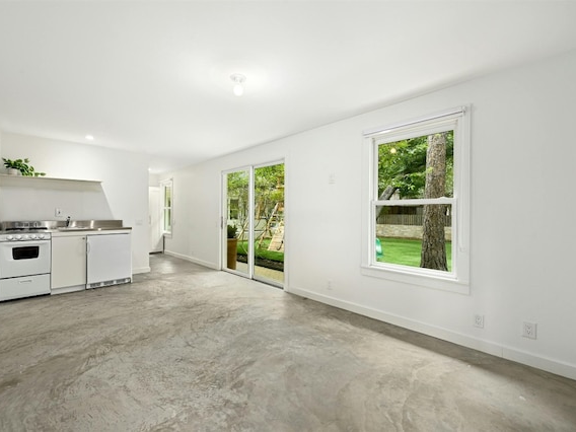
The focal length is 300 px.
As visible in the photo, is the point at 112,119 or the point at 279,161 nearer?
the point at 112,119

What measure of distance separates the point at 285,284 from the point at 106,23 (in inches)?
153

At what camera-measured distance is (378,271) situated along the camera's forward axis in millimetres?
3584

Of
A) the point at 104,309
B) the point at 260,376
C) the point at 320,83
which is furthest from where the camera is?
the point at 104,309

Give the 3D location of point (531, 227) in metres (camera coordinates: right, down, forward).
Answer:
(2.00, 0.10, 2.54)

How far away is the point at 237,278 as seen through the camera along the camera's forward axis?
18.6ft

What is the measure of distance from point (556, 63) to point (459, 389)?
2603mm

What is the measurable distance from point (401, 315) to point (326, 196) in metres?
1.76

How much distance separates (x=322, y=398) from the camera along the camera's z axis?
2.03 m

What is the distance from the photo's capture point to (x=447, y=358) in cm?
264

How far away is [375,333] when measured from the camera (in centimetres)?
318

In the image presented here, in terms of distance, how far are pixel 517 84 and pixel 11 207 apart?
6.69 meters

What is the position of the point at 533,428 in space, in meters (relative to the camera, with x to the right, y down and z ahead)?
(1.43, 1.24, 1.80)

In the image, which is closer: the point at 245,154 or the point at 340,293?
the point at 340,293

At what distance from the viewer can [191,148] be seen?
567 cm

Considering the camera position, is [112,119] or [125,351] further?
[112,119]

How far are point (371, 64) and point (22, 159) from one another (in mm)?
5383

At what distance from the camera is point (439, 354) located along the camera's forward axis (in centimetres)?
272

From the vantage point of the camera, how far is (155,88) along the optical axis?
120 inches

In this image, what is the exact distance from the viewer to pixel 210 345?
281cm

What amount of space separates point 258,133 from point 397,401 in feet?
12.6

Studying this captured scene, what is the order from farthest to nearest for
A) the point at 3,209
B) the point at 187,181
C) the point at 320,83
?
the point at 187,181 → the point at 3,209 → the point at 320,83

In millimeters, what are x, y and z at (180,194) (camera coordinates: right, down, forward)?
(-2866, -578, 7923)
